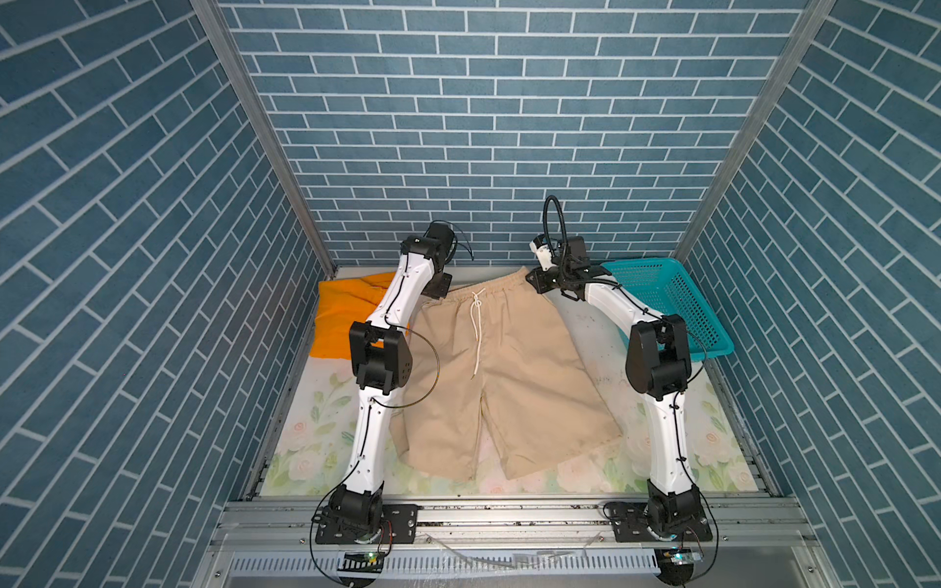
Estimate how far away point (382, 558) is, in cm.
71.8
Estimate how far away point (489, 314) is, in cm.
104.0
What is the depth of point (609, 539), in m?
0.743
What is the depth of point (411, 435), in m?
0.835
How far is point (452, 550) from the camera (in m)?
0.730
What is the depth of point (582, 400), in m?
0.924
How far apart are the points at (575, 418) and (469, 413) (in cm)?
27.0
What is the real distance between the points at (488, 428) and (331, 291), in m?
0.642
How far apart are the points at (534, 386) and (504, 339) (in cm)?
15.2
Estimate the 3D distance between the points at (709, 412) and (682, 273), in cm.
41.3
